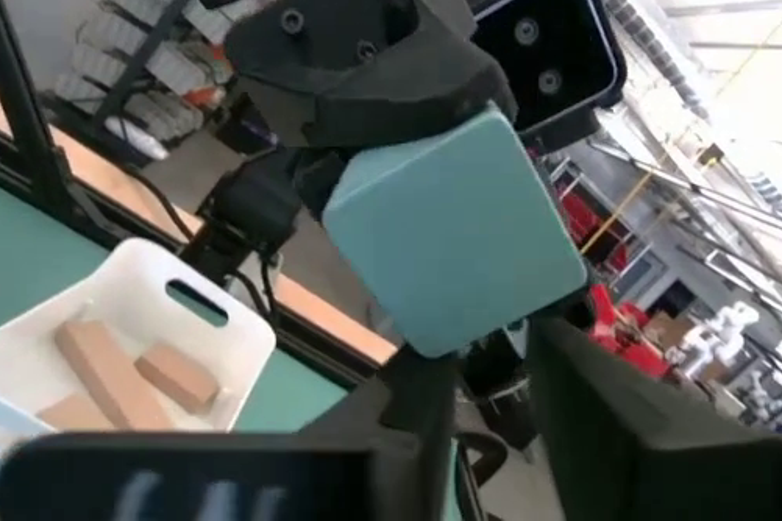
the white tray at (x=7, y=375) in-plane gripper correction: 29cm left, then 14cm down
